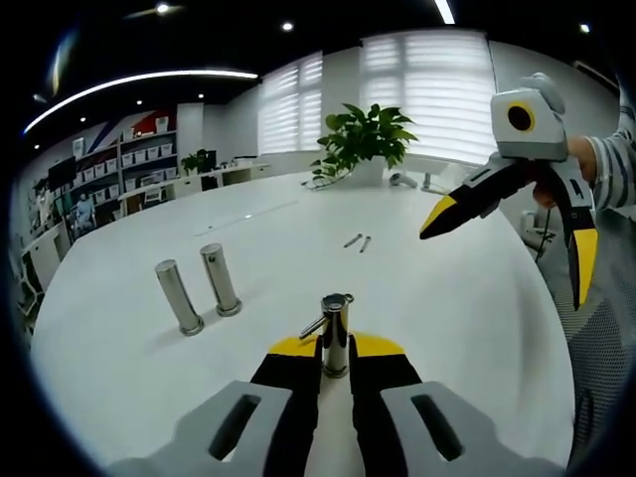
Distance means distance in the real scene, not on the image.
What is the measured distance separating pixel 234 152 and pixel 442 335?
5.467 m

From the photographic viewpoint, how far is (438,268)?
0.247 meters

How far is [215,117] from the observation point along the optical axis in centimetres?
411.8

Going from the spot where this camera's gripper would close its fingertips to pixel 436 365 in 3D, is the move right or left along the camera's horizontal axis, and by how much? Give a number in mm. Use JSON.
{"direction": "right", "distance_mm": 73}

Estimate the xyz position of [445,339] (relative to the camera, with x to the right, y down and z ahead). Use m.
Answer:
(0.093, 0.080, 0.144)

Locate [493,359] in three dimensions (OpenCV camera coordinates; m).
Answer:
(0.129, 0.094, 0.113)

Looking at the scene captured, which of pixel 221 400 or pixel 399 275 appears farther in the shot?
pixel 399 275

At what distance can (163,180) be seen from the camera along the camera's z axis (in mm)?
3389

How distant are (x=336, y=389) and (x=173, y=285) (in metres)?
0.140

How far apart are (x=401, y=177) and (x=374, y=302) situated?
0.806 metres

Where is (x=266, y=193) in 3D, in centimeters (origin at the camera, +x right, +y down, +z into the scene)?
(-22.9, -17.3, 69.4)

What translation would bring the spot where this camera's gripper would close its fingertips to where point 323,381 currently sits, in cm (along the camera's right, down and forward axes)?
(-1.0, 3.3, 0.2)

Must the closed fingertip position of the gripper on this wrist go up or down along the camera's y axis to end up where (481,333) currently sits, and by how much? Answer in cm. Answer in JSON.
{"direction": "down", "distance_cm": 2.2}

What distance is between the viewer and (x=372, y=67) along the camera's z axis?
79.99 inches

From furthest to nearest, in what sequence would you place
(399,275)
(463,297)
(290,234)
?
(290,234), (399,275), (463,297)

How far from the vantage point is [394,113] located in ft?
2.348

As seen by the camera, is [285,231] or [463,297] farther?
[285,231]

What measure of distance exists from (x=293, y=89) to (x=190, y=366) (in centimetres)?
400.0

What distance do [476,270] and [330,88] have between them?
10.627 ft

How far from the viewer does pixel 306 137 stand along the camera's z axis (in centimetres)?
310.3

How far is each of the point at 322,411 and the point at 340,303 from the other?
0.233ft

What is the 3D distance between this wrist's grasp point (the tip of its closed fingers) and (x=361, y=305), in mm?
77

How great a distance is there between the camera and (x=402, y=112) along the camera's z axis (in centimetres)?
208.8

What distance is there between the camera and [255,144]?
387.9 centimetres

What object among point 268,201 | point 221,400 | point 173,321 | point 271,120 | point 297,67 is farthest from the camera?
point 271,120

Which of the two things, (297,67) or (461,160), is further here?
(297,67)

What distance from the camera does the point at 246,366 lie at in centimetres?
12.3
